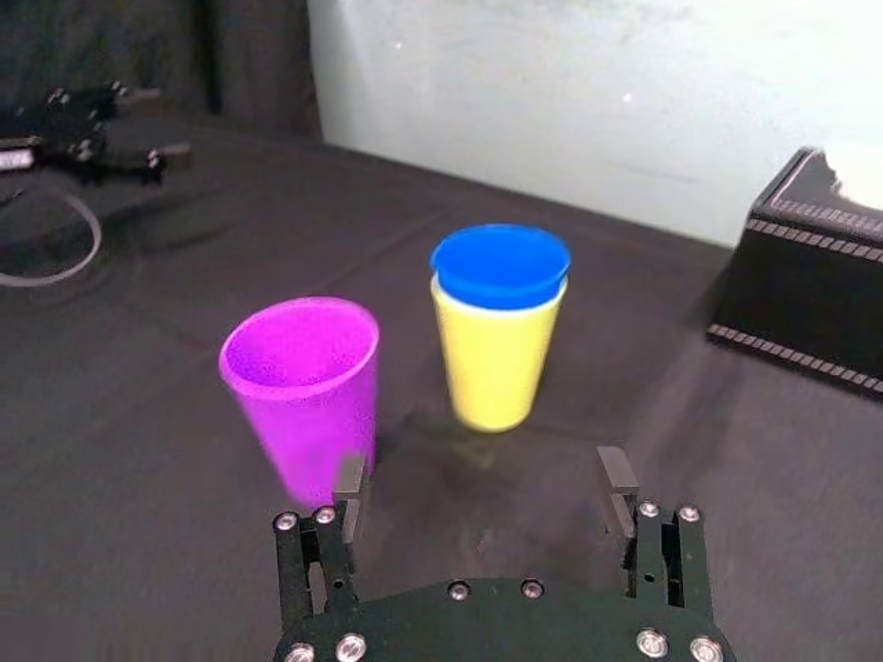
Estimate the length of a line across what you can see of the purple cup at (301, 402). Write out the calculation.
True span: about 5.9 cm
Edge pixels: (254, 430), (377, 359)
Span in pixels = sqrt((377 - 254)^2 + (430 - 359)^2) = 142 px
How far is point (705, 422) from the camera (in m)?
0.299
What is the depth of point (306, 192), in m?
0.566
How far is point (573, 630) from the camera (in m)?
0.113
